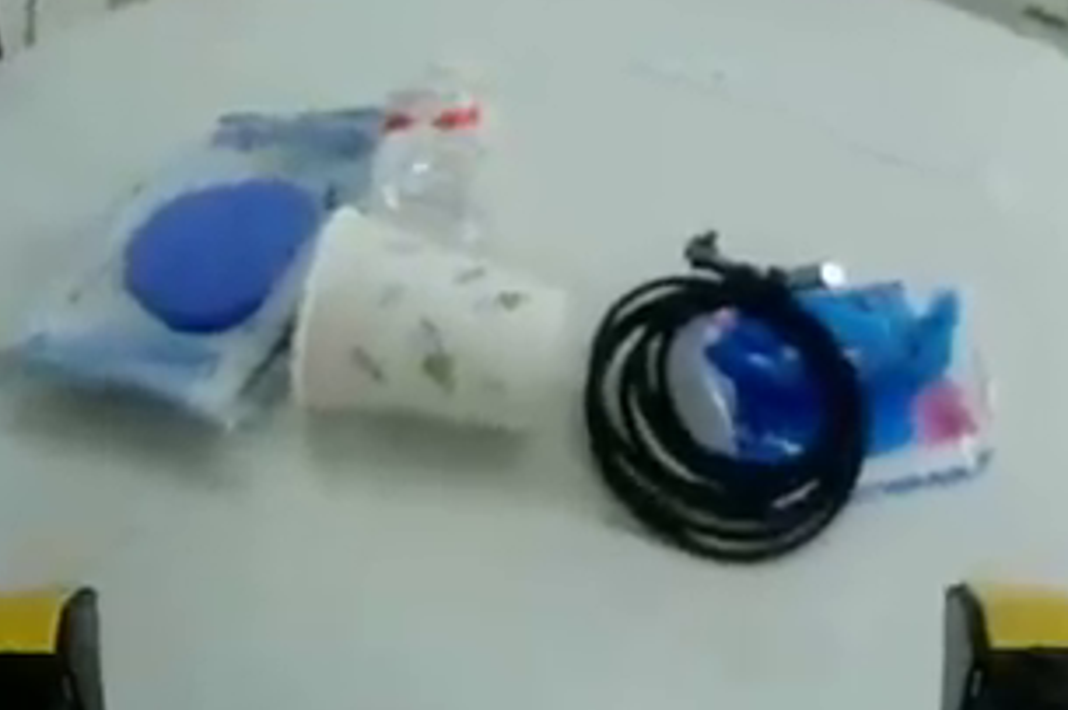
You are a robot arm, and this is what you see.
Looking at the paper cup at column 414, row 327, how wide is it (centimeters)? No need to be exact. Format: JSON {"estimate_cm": 5}
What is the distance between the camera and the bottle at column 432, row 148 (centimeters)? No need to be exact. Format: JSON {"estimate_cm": 31}
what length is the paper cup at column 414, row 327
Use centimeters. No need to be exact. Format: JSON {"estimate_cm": 8}
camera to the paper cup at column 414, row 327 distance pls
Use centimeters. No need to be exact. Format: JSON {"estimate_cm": 22}
